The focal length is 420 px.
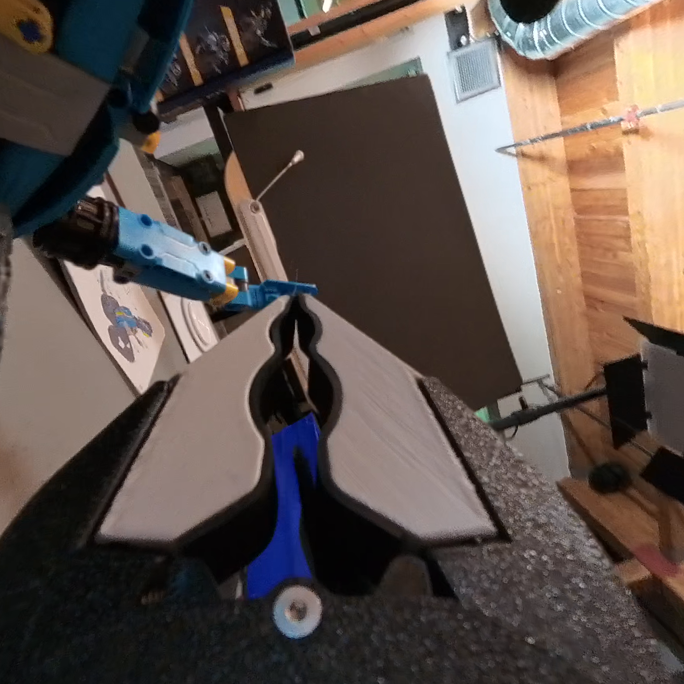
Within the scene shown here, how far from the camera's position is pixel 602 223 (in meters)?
3.842

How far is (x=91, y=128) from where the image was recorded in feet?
0.375

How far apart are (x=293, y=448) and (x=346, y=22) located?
144.8cm

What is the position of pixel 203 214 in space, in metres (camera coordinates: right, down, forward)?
(-1.375, -1.247, 4.001)

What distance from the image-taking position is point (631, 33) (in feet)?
8.367

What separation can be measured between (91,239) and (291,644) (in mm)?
157

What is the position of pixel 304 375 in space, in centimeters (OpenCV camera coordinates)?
(-4.6, 3.7, 47.2)

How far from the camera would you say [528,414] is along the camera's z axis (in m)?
0.801

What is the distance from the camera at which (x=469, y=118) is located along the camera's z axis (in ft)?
12.378

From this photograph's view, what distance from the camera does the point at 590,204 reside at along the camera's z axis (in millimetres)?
3872

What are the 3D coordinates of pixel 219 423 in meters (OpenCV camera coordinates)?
(-0.025, 0.016, 0.082)

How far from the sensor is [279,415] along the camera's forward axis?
730 mm

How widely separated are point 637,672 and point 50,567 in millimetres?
76

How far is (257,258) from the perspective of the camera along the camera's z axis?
448 mm

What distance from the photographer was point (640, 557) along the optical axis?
4147mm

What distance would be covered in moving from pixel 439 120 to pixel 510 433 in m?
4.833
